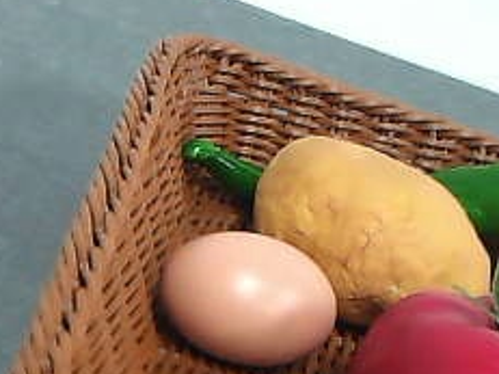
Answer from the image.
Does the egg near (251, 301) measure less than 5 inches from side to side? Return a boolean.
true

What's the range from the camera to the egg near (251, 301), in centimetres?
around 30.9 centimetres

